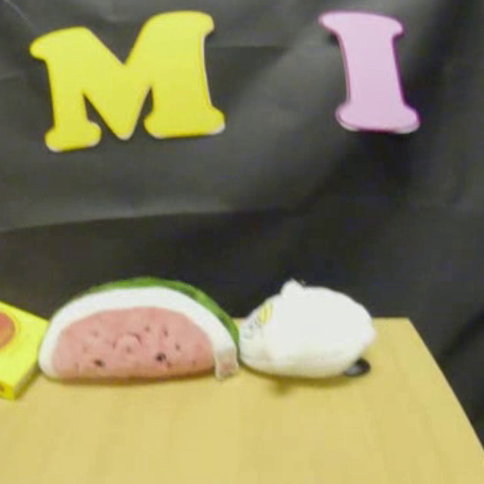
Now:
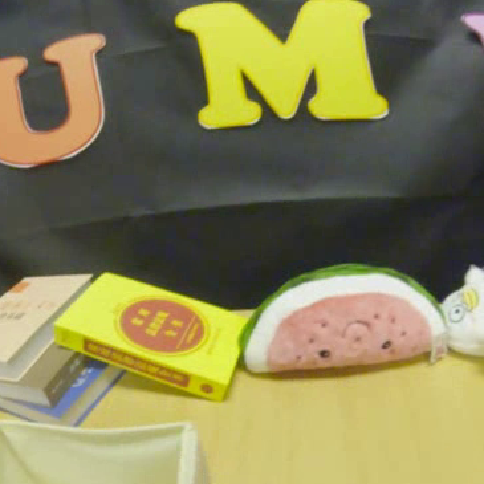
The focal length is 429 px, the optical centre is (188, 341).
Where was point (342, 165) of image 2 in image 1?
[174, 181]
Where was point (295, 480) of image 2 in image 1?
[32, 474]
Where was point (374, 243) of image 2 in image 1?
[211, 258]
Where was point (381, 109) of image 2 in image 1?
[217, 123]
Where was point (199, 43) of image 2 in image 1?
[48, 69]
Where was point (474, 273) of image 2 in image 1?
[289, 289]
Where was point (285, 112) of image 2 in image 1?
[123, 131]
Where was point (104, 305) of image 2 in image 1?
out of view
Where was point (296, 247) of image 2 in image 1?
[135, 261]
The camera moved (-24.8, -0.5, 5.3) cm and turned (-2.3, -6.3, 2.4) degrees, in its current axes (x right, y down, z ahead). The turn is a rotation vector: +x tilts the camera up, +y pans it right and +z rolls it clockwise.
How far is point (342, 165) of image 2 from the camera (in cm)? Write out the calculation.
Match in image 1: (174, 181)
Lens distortion: too large to triangulate
Estimated depth ~ 69.9 cm
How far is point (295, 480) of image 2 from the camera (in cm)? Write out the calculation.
Match in image 1: (32, 474)
Lens distortion: too large to triangulate
Estimated depth ~ 44.6 cm
